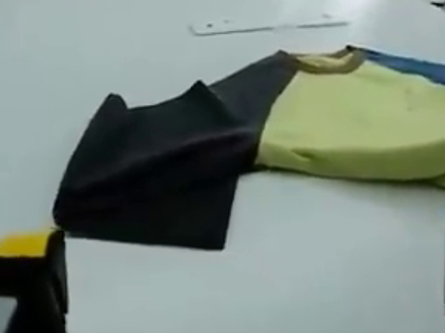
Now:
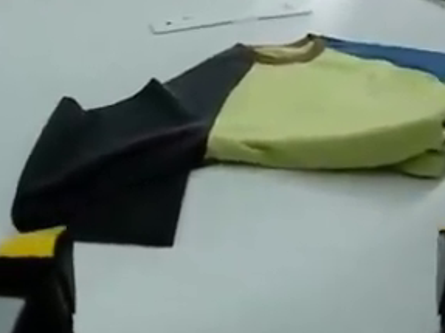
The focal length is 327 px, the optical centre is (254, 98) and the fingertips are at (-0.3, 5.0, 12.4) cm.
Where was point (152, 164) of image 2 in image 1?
[204, 167]
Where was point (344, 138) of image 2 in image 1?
[387, 151]
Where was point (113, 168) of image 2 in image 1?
[163, 169]
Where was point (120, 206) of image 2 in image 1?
[168, 208]
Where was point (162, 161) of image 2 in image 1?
[212, 165]
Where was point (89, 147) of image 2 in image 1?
[137, 147]
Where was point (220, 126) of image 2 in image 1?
[270, 132]
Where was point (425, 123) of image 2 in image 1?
out of view
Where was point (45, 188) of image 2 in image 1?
[91, 185]
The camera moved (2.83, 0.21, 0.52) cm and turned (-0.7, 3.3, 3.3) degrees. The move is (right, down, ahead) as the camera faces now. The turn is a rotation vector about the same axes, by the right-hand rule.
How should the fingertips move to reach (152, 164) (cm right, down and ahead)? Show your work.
In image 1: (204, 167)
Lens distortion: too large to triangulate
Estimated depth ≈ 24.8 cm
Right of the camera ≈ -8.1 cm
Down from the camera ≈ 5.3 cm
Offset = (right, down, depth) - fingertips = (-8.1, 5.3, 24.8) - (-0.3, 5.0, 12.4) = (-7.8, 0.3, 12.4) cm
Would the fingertips close on that exact spot? no
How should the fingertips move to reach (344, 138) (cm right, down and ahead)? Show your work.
In image 1: (387, 151)
Lens distortion: too large to triangulate
Estimated depth ≈ 26.2 cm
Right of the camera ≈ 7.5 cm
Down from the camera ≈ 3.3 cm
Offset = (right, down, depth) - fingertips = (7.5, 3.3, 26.2) - (-0.3, 5.0, 12.4) = (7.8, -1.7, 13.8) cm
Would the fingertips close on that exact spot? no
